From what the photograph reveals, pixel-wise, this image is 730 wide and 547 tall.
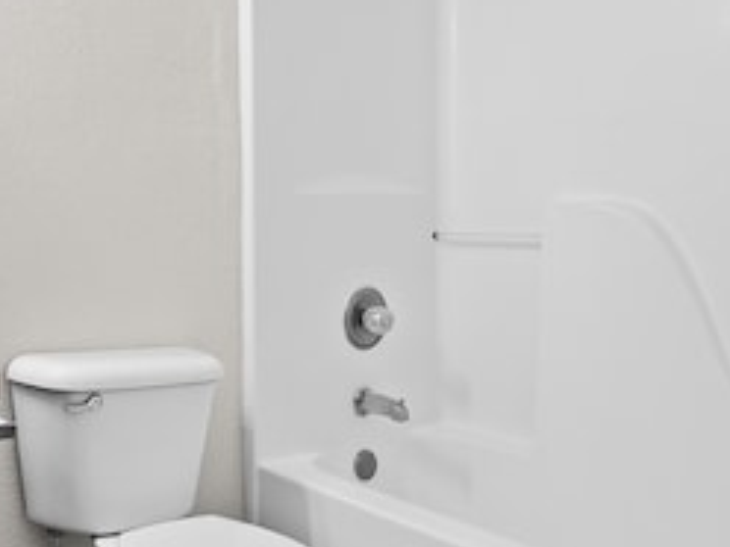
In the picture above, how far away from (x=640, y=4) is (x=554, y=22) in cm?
23

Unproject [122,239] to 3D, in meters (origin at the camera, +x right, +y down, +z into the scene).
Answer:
(-0.56, -0.08, 2.16)

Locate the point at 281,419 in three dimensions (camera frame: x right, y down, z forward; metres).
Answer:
(-0.22, 0.37, 2.46)

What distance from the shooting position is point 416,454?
2.72m

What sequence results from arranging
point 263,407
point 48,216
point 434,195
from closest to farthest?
point 48,216 < point 263,407 < point 434,195

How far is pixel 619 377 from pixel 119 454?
120 cm

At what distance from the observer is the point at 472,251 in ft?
9.23

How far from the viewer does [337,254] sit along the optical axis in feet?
8.50

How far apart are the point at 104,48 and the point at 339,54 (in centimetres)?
70

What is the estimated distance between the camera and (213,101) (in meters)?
2.32

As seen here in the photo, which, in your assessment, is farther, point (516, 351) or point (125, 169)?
point (516, 351)

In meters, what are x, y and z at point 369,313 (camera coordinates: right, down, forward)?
(0.00, 0.10, 2.58)

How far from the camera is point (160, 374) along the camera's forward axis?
1972 millimetres

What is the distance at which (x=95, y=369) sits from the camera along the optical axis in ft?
6.23

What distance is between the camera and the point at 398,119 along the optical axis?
2.74 m

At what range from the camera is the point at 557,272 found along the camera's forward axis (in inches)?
101

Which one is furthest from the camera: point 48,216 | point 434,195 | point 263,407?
point 434,195

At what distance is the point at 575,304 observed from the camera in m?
2.52

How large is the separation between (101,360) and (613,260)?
125 centimetres

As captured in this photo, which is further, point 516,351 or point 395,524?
point 516,351

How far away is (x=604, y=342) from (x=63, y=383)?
1304 millimetres

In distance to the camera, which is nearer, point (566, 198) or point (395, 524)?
point (395, 524)

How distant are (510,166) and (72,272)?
1257 millimetres
